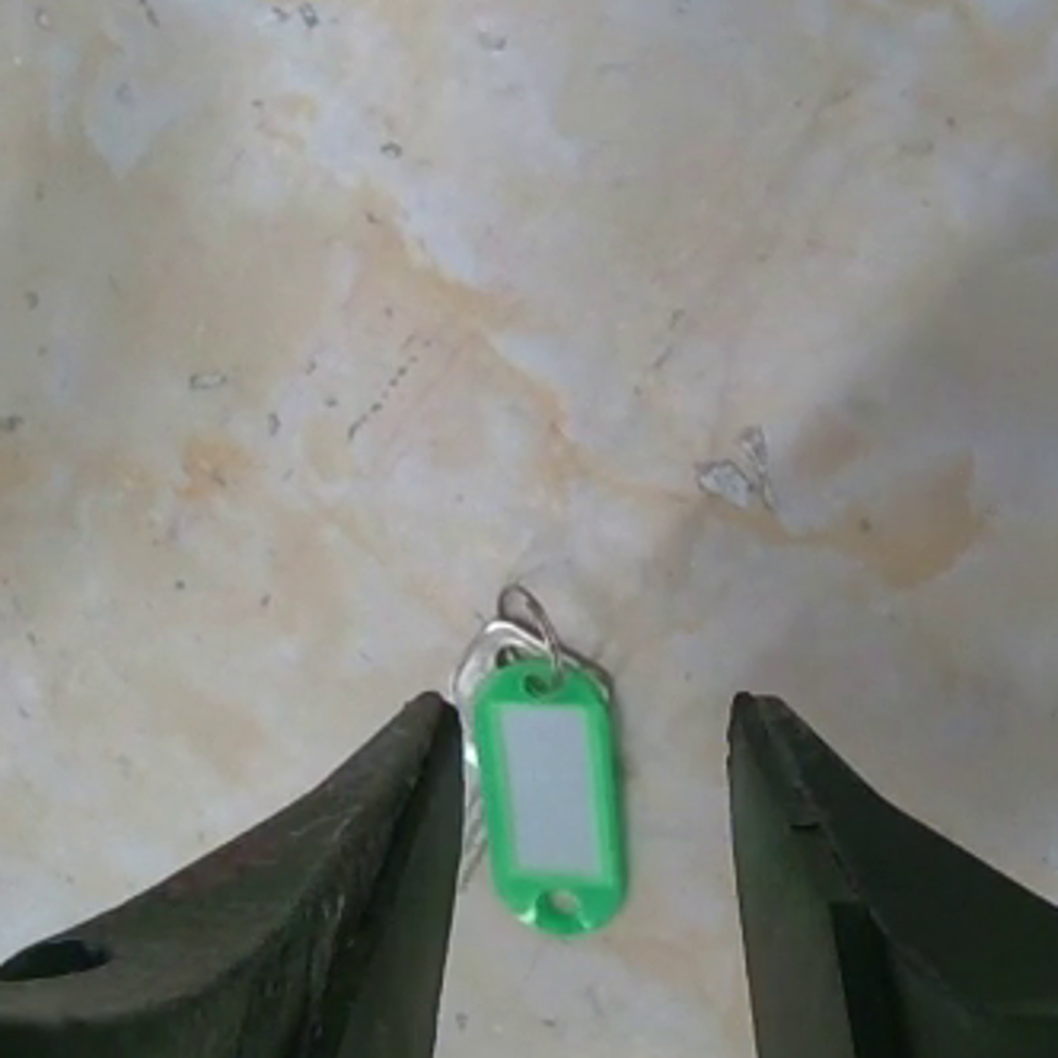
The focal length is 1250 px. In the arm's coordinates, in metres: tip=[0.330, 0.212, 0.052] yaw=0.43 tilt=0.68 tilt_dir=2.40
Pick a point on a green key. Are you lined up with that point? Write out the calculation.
Green key: at (540, 715)
Spot straight below the gripper: (685, 623)
Error right in the picture ≈ -0.022 m
Error up in the picture ≈ -0.017 m
Picture right, in the arm's axes = (cos(yaw), sin(yaw)) = (cos(0.43), sin(0.43)) = (0.909, 0.417)
Picture up, in the arm's axes = (-sin(yaw), cos(yaw)) = (-0.417, 0.909)
Move = error right · picture right + error up · picture up = -0.022 · (0.909, 0.417) + (-0.017) · (-0.417, 0.909) = (-0.013, -0.025) m
New position = tip + move = (0.330, 0.212) + (-0.013, -0.025) = (0.317, 0.187) m
Distance to move = √((-0.013)² + (-0.025)²) = 0.028 m
Lined up (within 0.02 m)? 0.028 ≥ 0.02, so no
